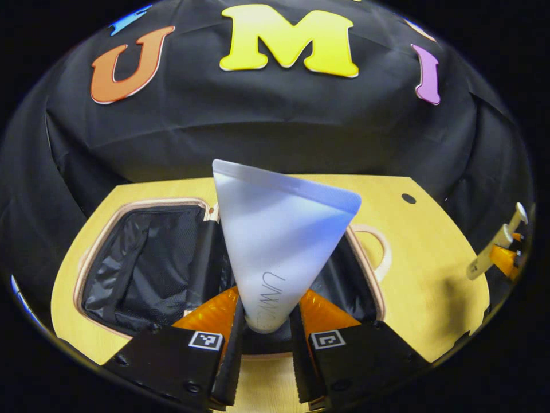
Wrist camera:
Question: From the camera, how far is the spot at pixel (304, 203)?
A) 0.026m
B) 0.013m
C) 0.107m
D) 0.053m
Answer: D

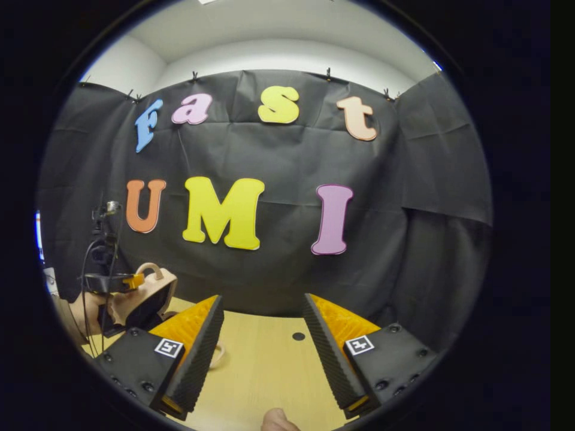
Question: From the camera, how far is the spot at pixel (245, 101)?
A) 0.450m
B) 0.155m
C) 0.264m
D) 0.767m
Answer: D

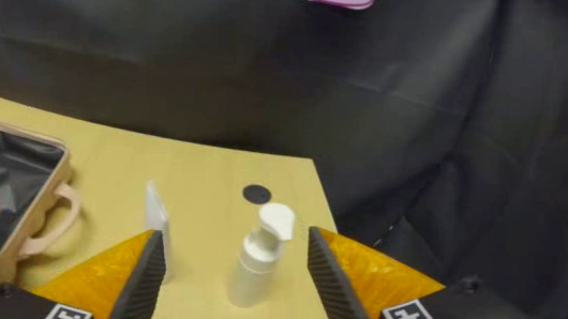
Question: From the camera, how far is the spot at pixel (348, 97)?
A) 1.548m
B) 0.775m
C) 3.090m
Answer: B

